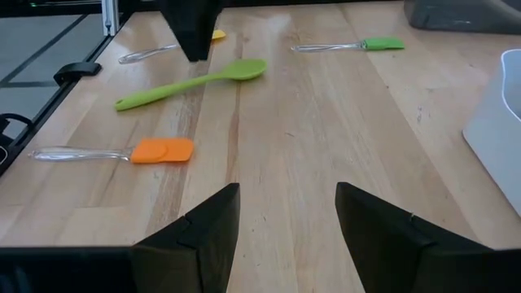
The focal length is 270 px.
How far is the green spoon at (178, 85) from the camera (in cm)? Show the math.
Physical span ≈ 19.2 cm
Edges: (119, 100), (266, 64)
Apparent span = sqrt((266 - 119)^2 + (100 - 64)^2) = 151 px
Depth = focal length * physical span / apparent span = 270 * 19.2 / 151 = 34.3 cm
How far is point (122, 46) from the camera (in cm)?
43.7
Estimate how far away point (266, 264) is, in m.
0.191
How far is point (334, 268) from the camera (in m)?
0.188
